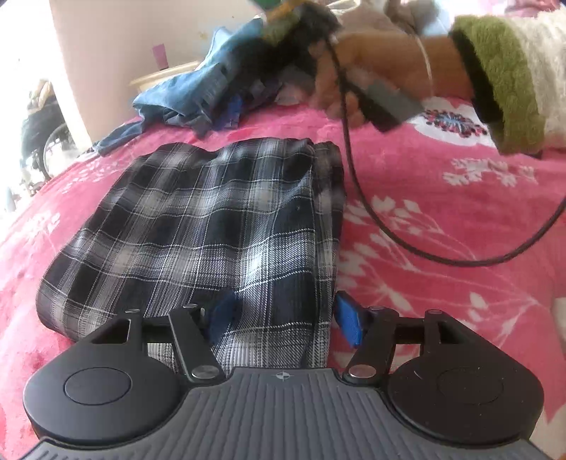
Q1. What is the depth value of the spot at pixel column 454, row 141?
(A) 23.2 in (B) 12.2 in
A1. (B)

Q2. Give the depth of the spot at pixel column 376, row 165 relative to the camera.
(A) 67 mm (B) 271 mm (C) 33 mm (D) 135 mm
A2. (B)

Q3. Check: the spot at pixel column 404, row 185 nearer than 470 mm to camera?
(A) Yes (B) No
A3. (A)

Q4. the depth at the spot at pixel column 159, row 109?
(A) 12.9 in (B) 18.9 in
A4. (B)

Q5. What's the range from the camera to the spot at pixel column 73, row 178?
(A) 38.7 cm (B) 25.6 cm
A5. (A)

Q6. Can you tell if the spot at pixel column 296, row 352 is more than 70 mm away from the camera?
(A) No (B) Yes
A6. (B)

